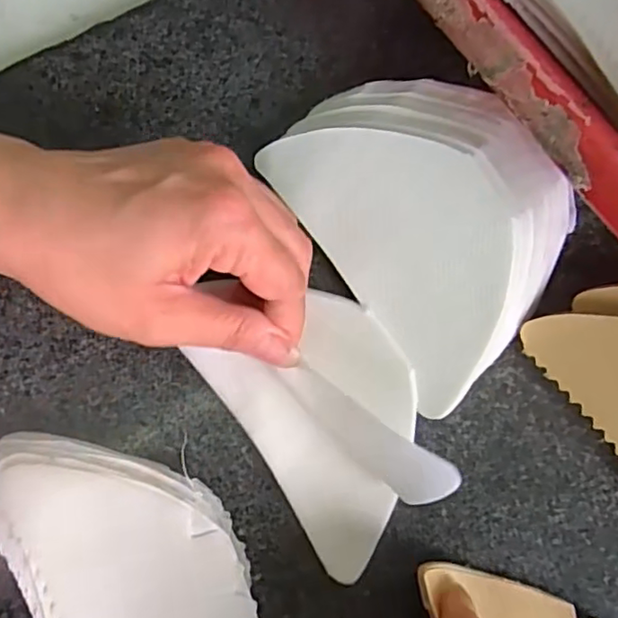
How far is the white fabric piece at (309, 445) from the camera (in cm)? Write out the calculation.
Endpoints: (193, 348), (349, 585)
Real size: about 11.9 cm
Size in the image = sqrt((349 - 193)^2 + (585 - 348)^2) = 284 px
Focal length: about 610 px
Depth = focal length * real size / size in the image = 610 * 11.9 / 284 = 25.6 cm
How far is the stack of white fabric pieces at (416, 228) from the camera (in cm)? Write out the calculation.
Endpoints: (320, 102), (494, 363)
Real size: about 14.3 cm
Size in the image = sqrt((494 - 320)^2 + (363 - 102)^2) = 314 px
Depth = focal length * real size / size in the image = 610 * 14.3 / 314 = 27.8 cm
